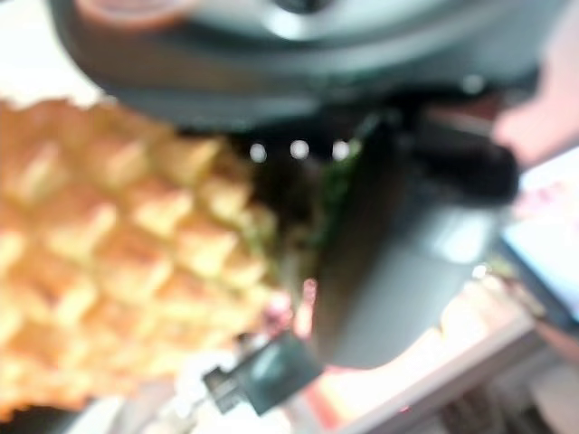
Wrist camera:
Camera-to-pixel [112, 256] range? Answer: 7.0 centimetres
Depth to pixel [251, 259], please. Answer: 8.3 centimetres
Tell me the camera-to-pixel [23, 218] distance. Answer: 6.7 centimetres
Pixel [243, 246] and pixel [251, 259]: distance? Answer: 0.5 centimetres
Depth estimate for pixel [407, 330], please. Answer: 7.4 centimetres
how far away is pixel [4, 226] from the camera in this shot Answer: 6.5 centimetres
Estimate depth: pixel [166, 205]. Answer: 7.2 centimetres
